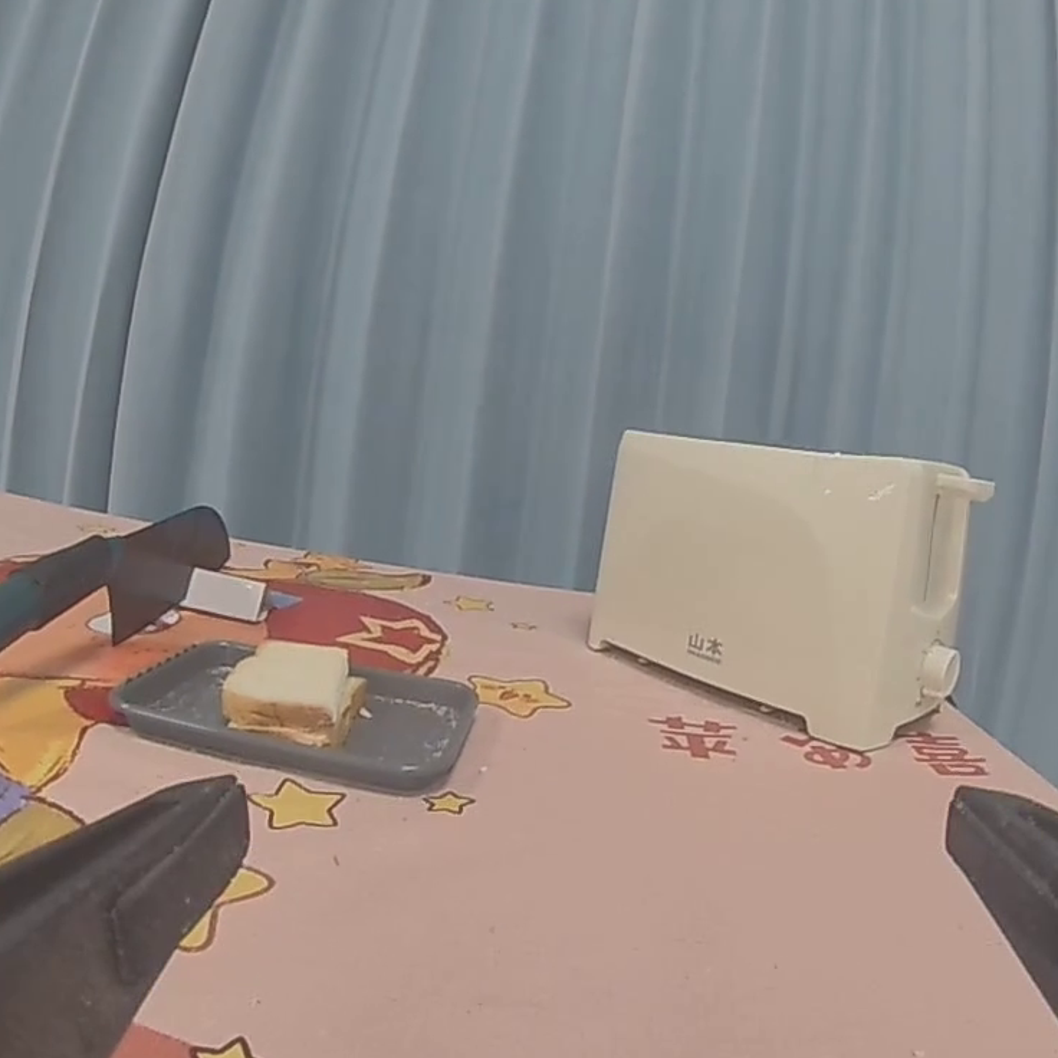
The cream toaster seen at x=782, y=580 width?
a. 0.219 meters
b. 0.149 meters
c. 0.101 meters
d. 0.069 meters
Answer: b.
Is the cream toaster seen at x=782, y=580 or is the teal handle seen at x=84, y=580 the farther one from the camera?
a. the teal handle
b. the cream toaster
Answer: b.
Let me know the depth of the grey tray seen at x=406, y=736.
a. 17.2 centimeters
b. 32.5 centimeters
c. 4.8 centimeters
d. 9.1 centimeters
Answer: b.
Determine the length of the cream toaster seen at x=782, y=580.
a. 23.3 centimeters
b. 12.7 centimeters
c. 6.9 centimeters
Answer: a.
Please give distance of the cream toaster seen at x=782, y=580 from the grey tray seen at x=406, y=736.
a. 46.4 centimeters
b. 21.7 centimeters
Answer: b.
